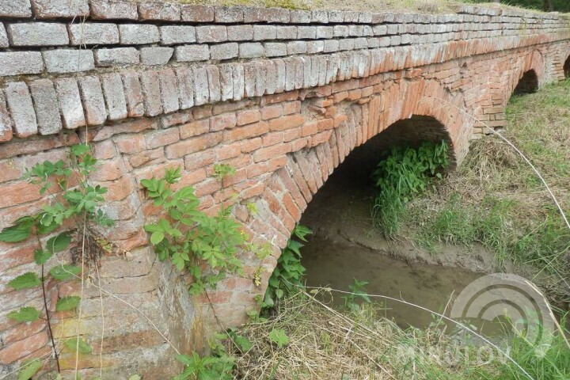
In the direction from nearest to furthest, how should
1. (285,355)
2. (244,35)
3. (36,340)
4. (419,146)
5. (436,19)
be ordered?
1. (36,340)
2. (244,35)
3. (285,355)
4. (436,19)
5. (419,146)

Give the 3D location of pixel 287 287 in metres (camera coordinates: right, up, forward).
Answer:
(0.02, -0.88, 3.38)

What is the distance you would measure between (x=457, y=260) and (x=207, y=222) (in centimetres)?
435

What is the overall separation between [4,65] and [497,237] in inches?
216

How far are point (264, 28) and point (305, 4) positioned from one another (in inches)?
19.6

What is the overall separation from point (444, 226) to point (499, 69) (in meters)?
2.65

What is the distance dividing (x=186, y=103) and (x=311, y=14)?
3.82ft

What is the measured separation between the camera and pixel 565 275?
4.54m

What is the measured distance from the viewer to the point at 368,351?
9.68ft

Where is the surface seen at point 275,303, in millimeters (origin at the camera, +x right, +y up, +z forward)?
(-85, -972, 3221)

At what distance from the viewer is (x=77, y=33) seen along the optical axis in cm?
153

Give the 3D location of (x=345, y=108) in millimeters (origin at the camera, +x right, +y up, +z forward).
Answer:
(502, 673, 3121)

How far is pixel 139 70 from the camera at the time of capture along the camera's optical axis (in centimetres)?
175

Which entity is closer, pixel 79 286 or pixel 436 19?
pixel 79 286

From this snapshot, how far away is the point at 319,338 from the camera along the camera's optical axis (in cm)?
302

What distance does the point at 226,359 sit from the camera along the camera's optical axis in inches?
92.4

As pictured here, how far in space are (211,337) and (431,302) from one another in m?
3.26

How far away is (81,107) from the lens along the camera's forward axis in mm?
1548

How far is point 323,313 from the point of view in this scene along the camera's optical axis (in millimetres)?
3309

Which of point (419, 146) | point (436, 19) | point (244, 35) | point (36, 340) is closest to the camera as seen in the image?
point (36, 340)

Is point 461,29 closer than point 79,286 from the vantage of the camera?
No

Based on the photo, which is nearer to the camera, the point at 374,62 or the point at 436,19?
the point at 374,62

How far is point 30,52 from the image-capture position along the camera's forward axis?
1427 millimetres
